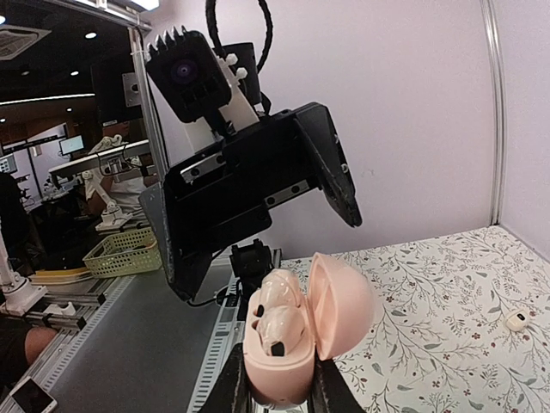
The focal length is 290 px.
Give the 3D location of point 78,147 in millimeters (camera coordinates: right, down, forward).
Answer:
(-2922, -852, 3609)

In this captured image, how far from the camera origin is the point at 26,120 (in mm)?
3093

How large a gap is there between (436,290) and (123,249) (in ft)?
3.489

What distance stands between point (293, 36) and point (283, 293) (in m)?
0.748

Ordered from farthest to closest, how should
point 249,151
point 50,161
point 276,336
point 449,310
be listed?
point 50,161
point 449,310
point 249,151
point 276,336

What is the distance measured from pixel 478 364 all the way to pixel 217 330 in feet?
1.667

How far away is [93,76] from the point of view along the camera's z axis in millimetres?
722

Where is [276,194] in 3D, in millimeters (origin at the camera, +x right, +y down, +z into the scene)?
(0, -7, 212)

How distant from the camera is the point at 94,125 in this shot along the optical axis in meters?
3.945

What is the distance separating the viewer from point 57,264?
1.197 metres

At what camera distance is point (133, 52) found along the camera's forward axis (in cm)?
67.9

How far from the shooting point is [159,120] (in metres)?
0.759

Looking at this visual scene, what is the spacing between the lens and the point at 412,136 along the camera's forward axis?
2.442 feet

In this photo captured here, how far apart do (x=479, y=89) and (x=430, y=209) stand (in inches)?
15.87

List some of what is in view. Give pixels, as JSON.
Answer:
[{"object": "green basket", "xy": [120, 251]}]

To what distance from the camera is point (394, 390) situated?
36.7 centimetres

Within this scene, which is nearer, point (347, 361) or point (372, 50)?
point (347, 361)

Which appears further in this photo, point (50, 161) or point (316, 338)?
point (50, 161)
